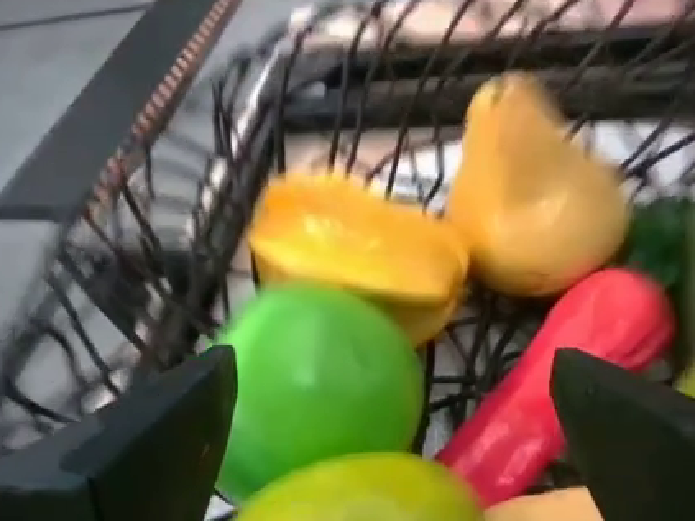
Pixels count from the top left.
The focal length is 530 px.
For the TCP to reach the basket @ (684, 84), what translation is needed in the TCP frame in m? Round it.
Go 0.18 metres to the right, 0.06 metres up and 0.22 metres forward.
